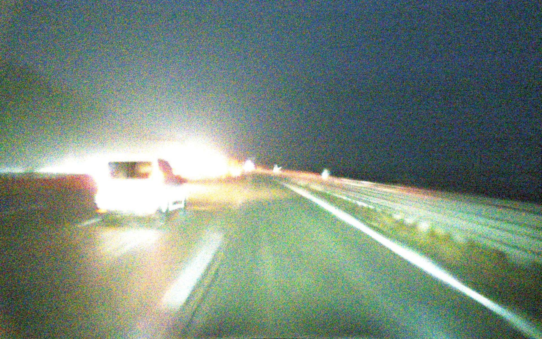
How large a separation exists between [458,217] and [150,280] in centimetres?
568

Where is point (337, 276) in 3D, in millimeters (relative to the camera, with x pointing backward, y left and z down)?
(-6513, -886, 1497)

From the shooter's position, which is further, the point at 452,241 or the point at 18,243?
the point at 18,243

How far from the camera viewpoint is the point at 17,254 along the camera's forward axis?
7901 millimetres

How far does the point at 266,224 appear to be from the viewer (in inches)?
485

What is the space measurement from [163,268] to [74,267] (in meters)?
1.35

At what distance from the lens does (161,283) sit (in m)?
6.07

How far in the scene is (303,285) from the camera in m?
6.06

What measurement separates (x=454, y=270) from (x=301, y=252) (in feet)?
8.41

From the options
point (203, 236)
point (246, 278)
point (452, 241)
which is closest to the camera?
point (246, 278)

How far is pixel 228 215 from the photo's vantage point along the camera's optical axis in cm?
1449

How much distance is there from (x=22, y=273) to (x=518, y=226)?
722cm

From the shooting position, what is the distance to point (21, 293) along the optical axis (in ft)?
18.2

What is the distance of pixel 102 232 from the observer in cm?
1061

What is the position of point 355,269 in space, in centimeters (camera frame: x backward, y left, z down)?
(-697, -123, 150)

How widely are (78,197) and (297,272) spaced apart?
20.8ft

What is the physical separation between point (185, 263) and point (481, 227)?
4.99m

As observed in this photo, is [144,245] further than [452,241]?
Yes

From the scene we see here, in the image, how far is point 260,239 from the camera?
9807 mm

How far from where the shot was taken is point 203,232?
10645 mm

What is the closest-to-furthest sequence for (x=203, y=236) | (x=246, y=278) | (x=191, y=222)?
1. (x=246, y=278)
2. (x=203, y=236)
3. (x=191, y=222)

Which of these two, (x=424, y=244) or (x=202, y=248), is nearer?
(x=202, y=248)

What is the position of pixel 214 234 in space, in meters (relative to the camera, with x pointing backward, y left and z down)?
(-10.24, 1.37, 1.45)
